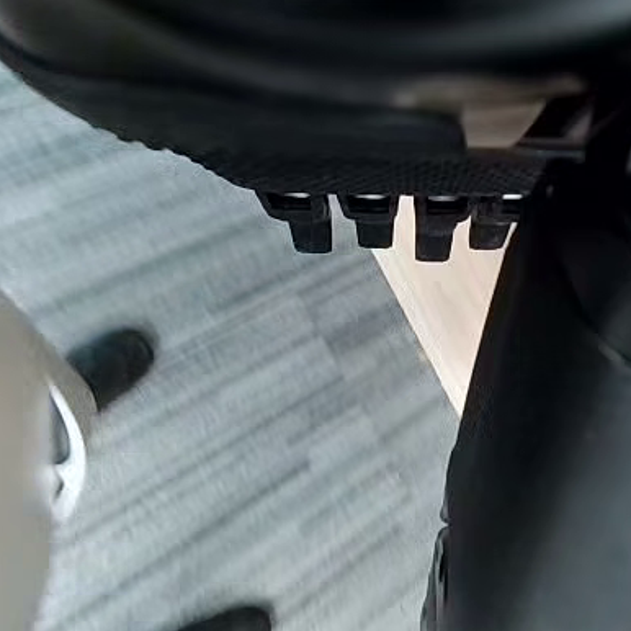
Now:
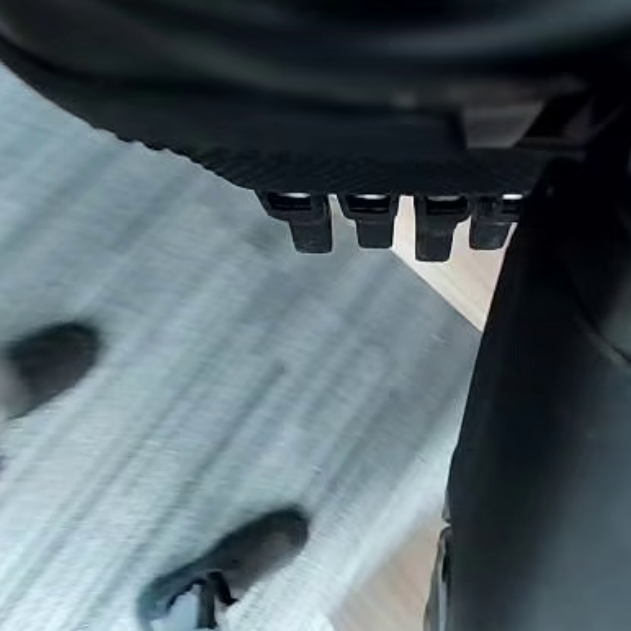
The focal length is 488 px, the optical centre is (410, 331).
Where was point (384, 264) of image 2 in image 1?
[434, 399]
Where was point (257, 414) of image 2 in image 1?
[266, 502]
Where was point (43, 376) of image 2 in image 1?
[99, 401]
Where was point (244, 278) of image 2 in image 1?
[307, 371]
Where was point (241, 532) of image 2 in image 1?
[204, 619]
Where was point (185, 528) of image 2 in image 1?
[155, 595]
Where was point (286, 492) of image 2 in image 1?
[261, 592]
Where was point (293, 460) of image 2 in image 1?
[279, 560]
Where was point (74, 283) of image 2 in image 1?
[163, 327]
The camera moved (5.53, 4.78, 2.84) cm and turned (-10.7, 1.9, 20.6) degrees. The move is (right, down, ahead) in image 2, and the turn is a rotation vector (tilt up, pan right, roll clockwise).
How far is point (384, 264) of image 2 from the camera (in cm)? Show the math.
In image 1: (434, 399)
Lens distortion: small
With the camera's turn undone = (434, 399) rotated by (10.7, -1.9, -20.6) degrees = (424, 300)
Disparity in x = 424 - 384 = 40 px
Pixels from centre = 424 - 410 = 14 px
Depth = (focal length * move right - pixels from centre * move ahead) / disparity = (488 * 5.53 - 14 * 2.84) / 40 = (2698.64 - 39.76) / 40 = 2658.88 / 40 = 66.5 cm
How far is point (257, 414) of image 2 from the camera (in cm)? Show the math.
In image 1: (266, 502)
Lens distortion: small
With the camera's turn undone = (266, 502) rotated by (10.7, -1.9, -20.6) degrees = (308, 448)
Disparity in x = 308 - 257 = 51 px
Pixels from centre = 308 - 410 = -102 px
Depth = (focal length * move right - pixels from centre * move ahead) / disparity = (488 * 5.53 - (-102) * 2.84) / 51 = (2698.64 - (-289.68)) / 51 = 2988.32 / 51 = 58.6 cm
